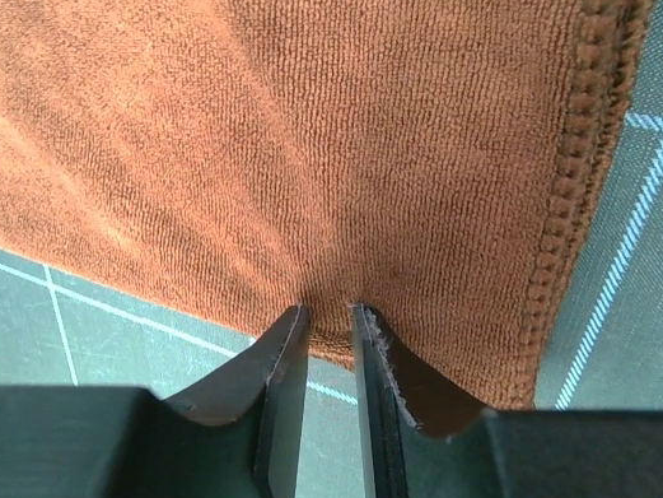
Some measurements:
**Question:** Give the straight-line distance between the brown towel located at (228, 139) and the tool tip. In mm, please. Number only.
**Answer:** 59

